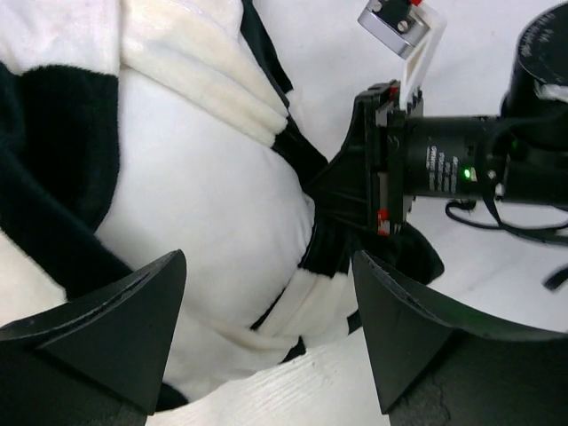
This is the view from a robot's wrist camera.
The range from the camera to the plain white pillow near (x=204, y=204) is twenty-two centimetres.
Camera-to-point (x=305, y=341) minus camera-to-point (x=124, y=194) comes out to eleven centimetres.
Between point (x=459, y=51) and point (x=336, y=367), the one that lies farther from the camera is point (x=459, y=51).
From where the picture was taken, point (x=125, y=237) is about twenty centimetres away.
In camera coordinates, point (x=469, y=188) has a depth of twenty-one centimetres.
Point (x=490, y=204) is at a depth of twenty-one centimetres.
